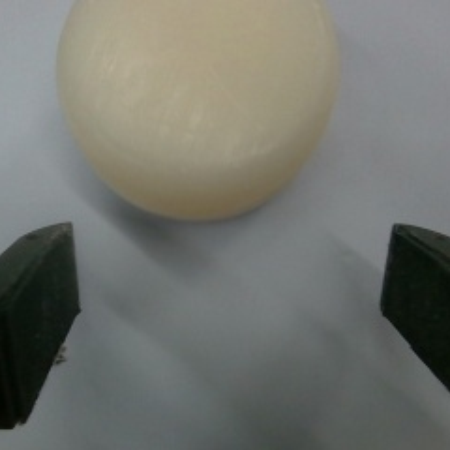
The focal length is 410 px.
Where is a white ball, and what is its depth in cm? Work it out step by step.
Location: (199, 79)
Edges: (64, 109), (330, 109)
Size in the image = 330 - 64 = 266 px
Real size ~ 5.7 cm
Depth = focal length * real size / size in the image = 410 * 5.7 / 266 = 8.8 cm
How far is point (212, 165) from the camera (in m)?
0.080
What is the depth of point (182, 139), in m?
0.080
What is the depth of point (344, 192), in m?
0.113
